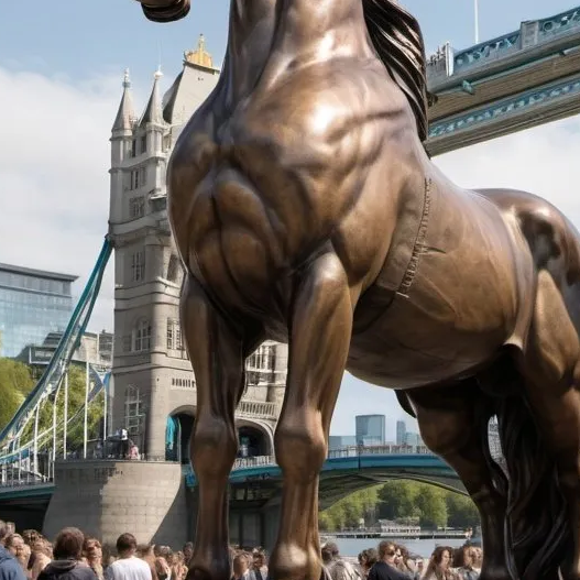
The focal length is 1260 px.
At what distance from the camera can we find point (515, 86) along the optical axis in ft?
136

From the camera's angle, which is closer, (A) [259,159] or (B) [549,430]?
(A) [259,159]

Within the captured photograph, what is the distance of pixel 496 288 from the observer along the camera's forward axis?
147 inches

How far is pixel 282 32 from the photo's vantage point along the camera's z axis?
133 inches

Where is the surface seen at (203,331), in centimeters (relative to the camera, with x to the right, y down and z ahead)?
(-22, 11, 329)

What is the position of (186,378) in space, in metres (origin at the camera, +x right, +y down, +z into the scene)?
(-4.19, 3.57, 52.42)

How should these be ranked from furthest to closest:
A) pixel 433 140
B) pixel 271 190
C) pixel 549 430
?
pixel 433 140, pixel 549 430, pixel 271 190

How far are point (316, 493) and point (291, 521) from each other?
0.11 metres

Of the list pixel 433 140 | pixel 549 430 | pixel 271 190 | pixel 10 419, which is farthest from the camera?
pixel 10 419

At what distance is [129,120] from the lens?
5881 centimetres

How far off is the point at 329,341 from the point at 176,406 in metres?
48.8

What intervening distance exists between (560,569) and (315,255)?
67.9 inches

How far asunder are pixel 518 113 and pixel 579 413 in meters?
37.2

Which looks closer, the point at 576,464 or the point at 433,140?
the point at 576,464

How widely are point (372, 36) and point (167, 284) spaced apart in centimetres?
4972

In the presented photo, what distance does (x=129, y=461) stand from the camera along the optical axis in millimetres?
43114

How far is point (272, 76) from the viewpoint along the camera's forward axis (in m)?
3.29

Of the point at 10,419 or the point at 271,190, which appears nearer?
the point at 271,190

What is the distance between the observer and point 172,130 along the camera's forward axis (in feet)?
189

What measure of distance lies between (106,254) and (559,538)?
55573 mm

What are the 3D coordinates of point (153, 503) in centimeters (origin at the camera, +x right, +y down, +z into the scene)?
(-450, 707, 4296)

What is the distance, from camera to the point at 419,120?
153 inches

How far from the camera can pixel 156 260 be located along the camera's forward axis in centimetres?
5357
